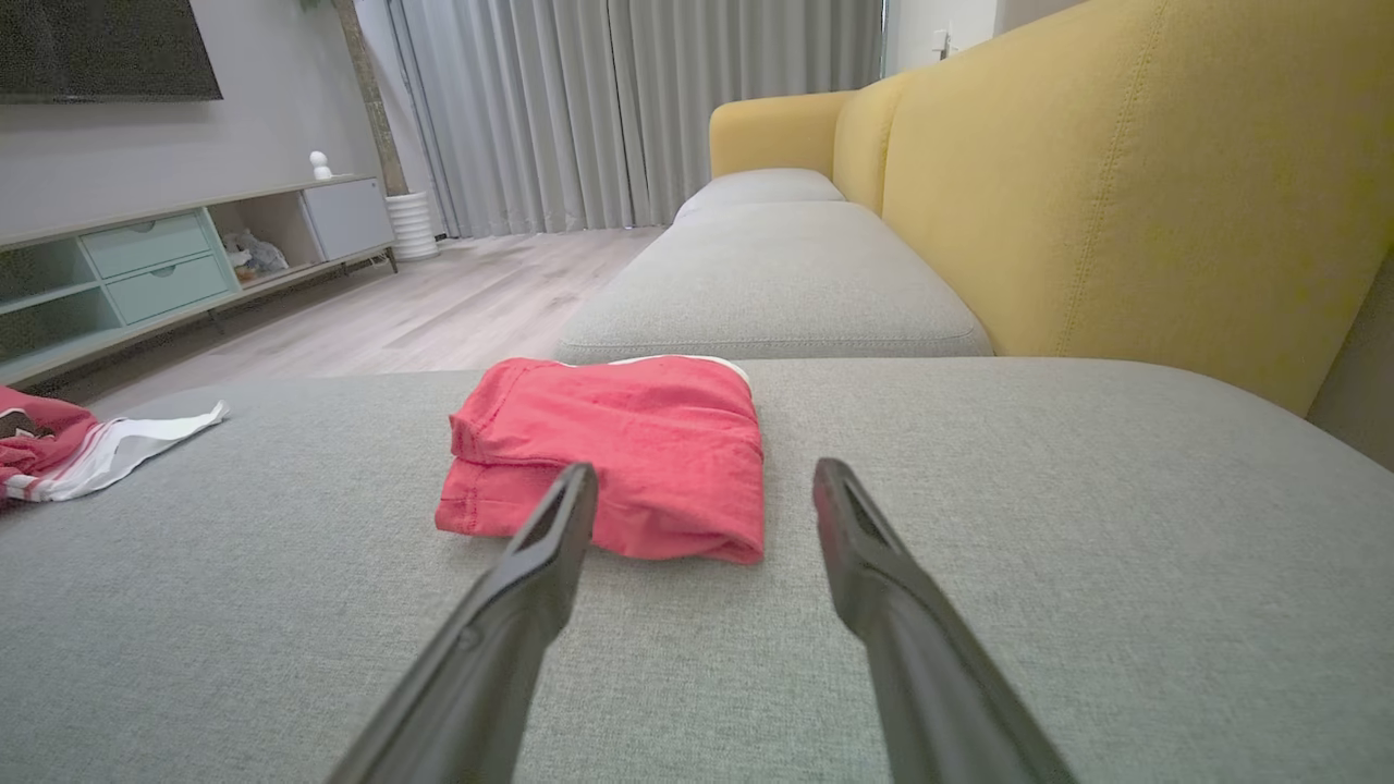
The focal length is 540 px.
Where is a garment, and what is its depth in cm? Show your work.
Location: (646, 417)
Opposite edges: (452, 446), (762, 462)
Apparent span = sqrt((762 - 452)**2 + (462 - 446)**2) = 310 px
Actual span ~ 15.8 cm
Distance from the camera = focal length * actual span / apparent span = 540 * 15.8 / 310 = 27.5 cm
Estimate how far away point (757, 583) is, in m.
0.24
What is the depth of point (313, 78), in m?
2.71
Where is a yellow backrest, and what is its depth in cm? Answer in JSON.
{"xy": [1139, 156], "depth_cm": 47.2}
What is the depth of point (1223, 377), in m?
0.54
